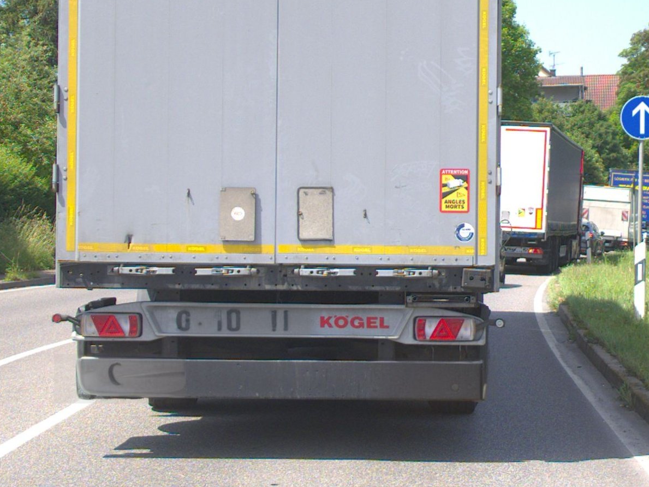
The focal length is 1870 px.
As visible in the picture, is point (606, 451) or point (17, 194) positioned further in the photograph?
point (17, 194)

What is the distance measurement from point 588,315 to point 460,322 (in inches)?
528

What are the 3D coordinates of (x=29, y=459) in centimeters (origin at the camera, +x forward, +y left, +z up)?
(1105, 173, -126)

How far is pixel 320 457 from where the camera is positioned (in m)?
11.0

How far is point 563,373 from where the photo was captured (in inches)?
668

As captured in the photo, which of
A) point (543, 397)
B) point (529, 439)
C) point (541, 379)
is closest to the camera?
point (529, 439)

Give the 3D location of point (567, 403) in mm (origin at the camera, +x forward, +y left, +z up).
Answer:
(14344, -1873, -1222)

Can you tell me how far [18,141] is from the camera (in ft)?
136

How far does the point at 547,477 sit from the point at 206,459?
6.66 ft

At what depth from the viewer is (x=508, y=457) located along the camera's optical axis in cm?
1099

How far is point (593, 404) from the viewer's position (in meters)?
14.3

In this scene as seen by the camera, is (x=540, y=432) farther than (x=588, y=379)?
No

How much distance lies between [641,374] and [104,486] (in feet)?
21.2

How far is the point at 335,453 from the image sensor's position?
11269 millimetres

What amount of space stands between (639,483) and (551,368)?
7.43m

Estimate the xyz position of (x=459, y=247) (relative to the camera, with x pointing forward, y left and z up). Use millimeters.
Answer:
(10503, -762, -21)

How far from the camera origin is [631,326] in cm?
1996

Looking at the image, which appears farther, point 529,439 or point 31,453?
point 529,439

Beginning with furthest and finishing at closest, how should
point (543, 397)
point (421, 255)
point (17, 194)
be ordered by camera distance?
point (17, 194)
point (543, 397)
point (421, 255)

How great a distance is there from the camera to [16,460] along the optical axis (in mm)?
11022

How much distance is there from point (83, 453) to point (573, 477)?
9.88 ft

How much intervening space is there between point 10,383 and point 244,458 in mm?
4870

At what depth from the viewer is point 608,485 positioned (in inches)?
403
